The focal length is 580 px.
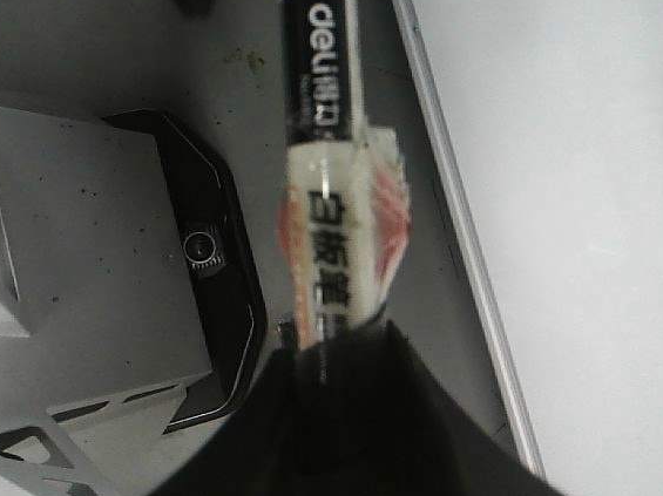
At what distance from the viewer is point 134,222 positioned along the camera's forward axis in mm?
757

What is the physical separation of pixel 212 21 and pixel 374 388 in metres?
1.152

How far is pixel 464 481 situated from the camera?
0.223 feet

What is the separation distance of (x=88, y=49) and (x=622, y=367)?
107.6 centimetres

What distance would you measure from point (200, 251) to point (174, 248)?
0.057 meters

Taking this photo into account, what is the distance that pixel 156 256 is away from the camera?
0.793 metres

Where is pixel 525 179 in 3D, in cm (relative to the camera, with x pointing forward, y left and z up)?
(38.1, -12.8, 4.5)

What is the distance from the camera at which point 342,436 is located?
9.3 centimetres

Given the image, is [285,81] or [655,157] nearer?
[285,81]

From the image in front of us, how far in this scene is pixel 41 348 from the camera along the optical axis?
0.536m

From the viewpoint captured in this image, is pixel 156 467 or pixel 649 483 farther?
pixel 156 467

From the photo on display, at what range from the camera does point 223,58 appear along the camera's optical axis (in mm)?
1118

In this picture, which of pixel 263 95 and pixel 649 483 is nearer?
pixel 649 483

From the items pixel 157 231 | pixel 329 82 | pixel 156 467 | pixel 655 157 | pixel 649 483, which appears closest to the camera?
pixel 329 82

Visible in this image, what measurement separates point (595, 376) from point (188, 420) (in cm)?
74.0

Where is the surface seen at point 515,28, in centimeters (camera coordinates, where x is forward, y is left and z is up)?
(36.5, -11.7, 13.9)

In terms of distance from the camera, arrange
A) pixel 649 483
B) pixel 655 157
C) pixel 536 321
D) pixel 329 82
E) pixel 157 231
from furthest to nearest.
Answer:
1. pixel 157 231
2. pixel 536 321
3. pixel 649 483
4. pixel 655 157
5. pixel 329 82

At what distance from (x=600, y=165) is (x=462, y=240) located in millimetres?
119

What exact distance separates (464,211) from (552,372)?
127mm

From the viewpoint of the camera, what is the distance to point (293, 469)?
3.05 inches

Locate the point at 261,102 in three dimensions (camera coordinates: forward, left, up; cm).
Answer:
(111.8, 13.7, 28.3)

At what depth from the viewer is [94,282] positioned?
637 mm

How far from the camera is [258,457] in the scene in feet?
0.248
